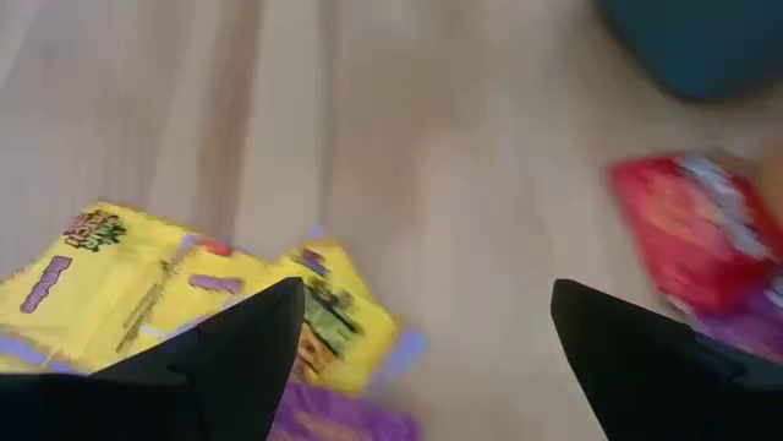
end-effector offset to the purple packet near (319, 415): Left 4.0 cm, then down 7.0 cm, then forward 2.4 cm
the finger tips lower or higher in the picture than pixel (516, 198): Lower
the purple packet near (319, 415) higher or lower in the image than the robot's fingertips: Lower
